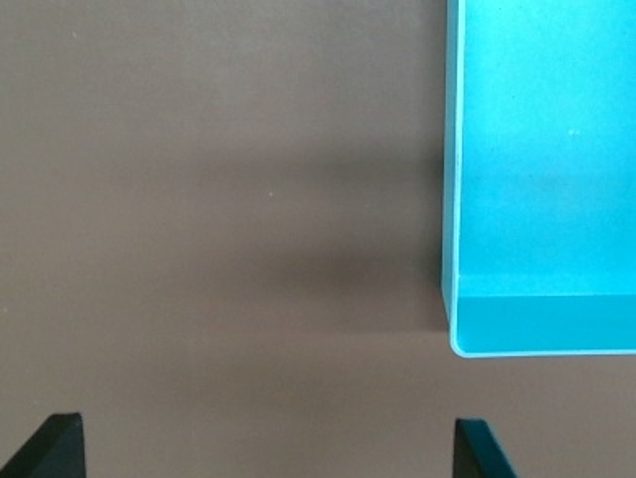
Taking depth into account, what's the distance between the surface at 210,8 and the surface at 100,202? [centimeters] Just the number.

20.1

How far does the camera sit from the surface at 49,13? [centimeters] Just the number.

52.8

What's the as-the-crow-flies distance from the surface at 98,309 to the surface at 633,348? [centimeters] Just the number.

46.7

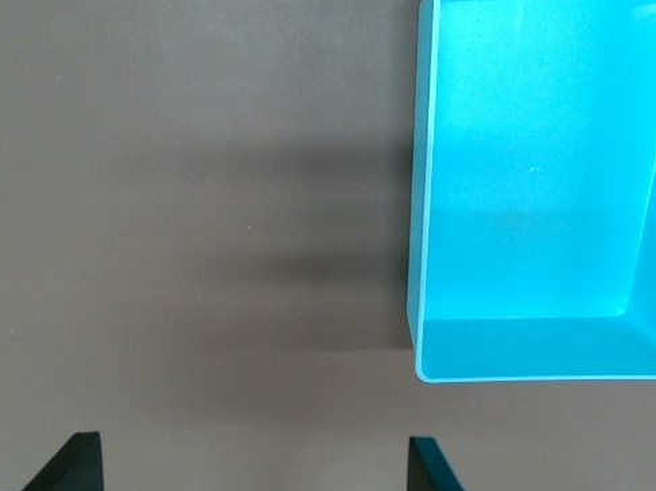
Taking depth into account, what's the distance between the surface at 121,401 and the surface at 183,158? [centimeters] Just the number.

28.2

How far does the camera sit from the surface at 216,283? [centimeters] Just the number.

51.8

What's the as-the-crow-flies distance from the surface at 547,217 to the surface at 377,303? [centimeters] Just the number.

18.0

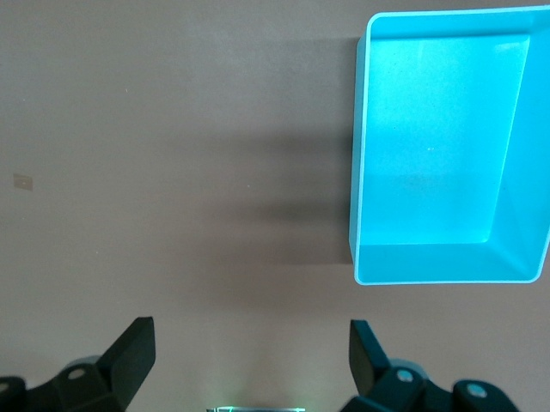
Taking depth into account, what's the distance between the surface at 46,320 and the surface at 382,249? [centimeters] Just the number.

60.7

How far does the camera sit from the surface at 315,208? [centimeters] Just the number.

51.3

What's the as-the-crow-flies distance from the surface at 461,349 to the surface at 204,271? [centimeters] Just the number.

48.0

